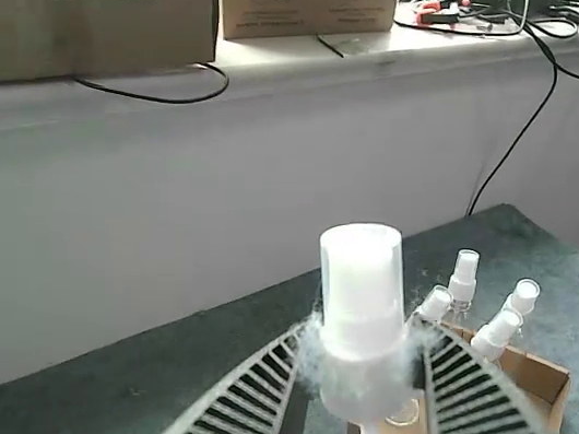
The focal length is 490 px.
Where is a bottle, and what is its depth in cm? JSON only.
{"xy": [492, 338], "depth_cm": 36.9}
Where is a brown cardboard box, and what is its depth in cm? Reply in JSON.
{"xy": [51, 35], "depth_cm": 30.6}
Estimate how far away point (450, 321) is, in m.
0.459
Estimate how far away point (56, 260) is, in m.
0.423
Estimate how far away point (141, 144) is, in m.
0.413
